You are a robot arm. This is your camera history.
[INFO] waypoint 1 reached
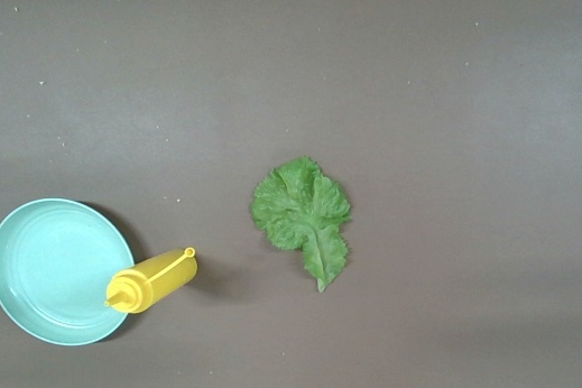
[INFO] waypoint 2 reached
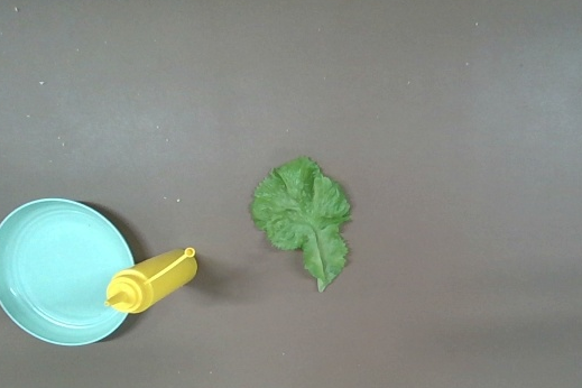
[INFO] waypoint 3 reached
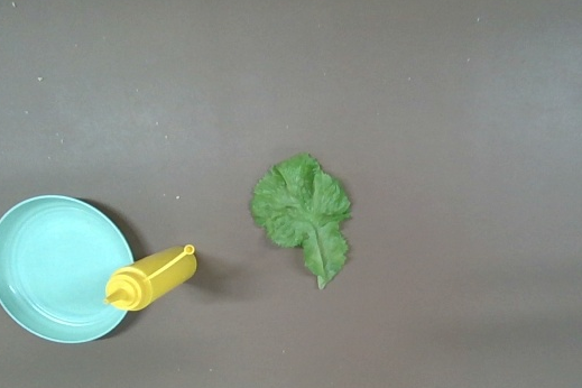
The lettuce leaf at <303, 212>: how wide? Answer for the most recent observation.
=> roughly 145 millimetres
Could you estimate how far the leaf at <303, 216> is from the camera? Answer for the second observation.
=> roughly 549 millimetres
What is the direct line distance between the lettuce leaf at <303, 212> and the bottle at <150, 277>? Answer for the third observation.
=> roughly 198 millimetres
